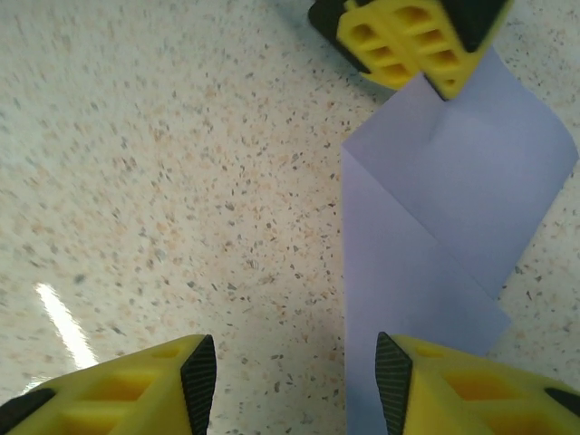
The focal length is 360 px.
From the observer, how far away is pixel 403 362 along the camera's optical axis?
0.074 meters

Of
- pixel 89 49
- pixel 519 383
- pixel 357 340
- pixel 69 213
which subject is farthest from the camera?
pixel 89 49

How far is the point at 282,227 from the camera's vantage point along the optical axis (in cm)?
16.8

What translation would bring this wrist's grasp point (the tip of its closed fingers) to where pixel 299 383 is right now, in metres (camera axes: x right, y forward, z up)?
(0.002, 0.054, -0.033)

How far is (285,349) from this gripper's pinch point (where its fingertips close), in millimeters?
61

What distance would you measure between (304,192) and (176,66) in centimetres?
10.1

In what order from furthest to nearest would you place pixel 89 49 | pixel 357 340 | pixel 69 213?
pixel 89 49 → pixel 69 213 → pixel 357 340

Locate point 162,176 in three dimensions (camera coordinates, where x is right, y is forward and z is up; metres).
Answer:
(-0.063, 0.172, 0.022)

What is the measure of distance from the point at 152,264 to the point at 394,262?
10.5 centimetres

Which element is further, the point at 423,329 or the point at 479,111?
the point at 479,111

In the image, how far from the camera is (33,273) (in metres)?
0.154

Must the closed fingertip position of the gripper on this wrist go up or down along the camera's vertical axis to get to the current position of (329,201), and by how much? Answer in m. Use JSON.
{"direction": "up", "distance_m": 0.044}

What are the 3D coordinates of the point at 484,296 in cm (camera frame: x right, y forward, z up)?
(8.7, 15.8, -3.4)

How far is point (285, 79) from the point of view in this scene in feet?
0.638

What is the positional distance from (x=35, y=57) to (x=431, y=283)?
0.232 meters

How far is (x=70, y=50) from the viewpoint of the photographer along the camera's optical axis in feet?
0.631

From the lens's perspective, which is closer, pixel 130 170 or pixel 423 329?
pixel 423 329

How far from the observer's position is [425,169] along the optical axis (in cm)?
15.3

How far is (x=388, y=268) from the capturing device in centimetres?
14.4

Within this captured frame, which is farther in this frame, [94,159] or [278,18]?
[278,18]

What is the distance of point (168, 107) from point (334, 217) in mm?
104

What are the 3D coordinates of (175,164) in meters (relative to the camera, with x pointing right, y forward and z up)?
(-0.057, 0.175, 0.028)

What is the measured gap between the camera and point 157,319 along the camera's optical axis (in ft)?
0.497

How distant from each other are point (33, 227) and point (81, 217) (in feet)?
0.069

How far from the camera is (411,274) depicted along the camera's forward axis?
0.147m

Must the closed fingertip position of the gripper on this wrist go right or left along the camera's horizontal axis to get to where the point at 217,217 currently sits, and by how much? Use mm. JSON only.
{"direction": "left", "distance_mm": 36}
